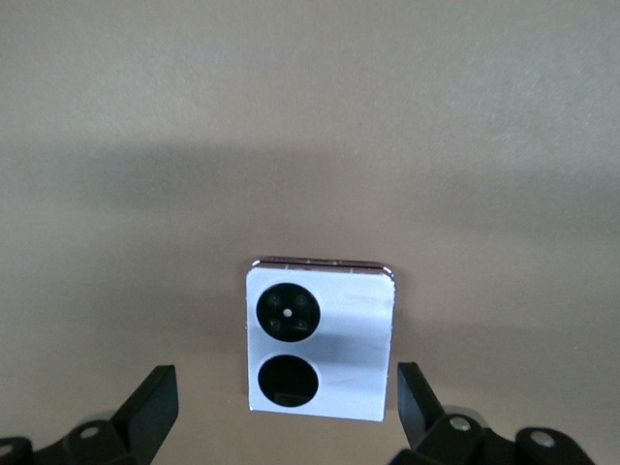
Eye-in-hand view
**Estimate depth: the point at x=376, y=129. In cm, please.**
Seen from the camera, the point at x=376, y=129 lies at a depth of 17.4 cm.

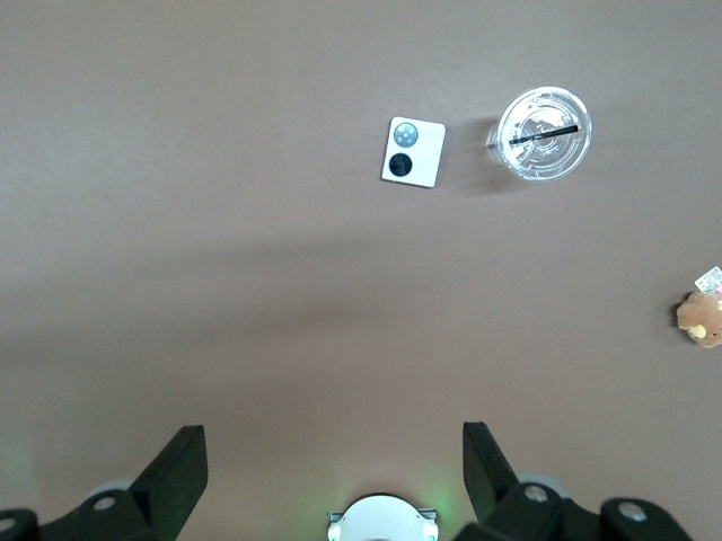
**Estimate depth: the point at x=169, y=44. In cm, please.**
Seen from the camera, the point at x=169, y=44 lies at a depth of 59.0 cm.

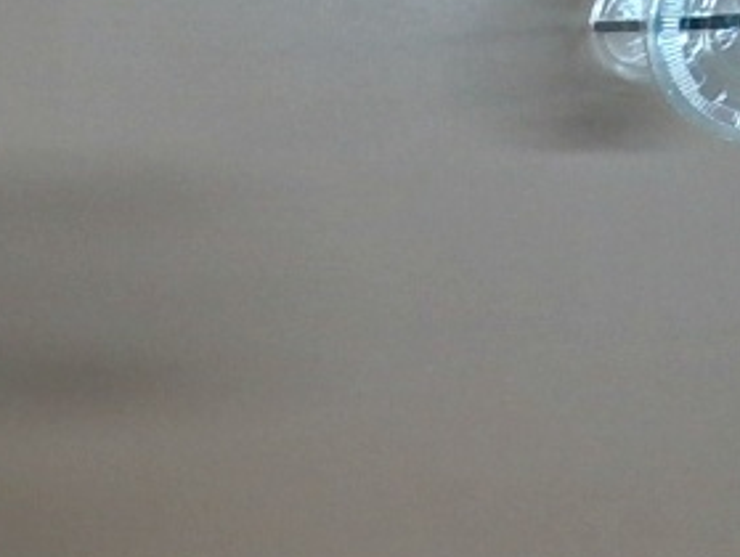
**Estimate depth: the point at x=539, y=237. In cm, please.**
Seen from the camera, the point at x=539, y=237 lies at a depth of 59.5 cm.

